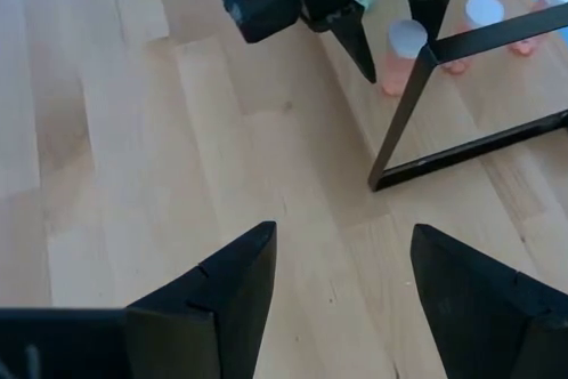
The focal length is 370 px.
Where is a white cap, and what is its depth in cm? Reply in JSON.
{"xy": [406, 32], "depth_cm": 24.3}
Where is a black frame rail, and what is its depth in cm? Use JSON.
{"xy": [452, 48], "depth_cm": 15.3}
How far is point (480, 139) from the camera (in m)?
0.29
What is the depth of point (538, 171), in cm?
32.5
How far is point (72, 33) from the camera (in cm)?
37.9
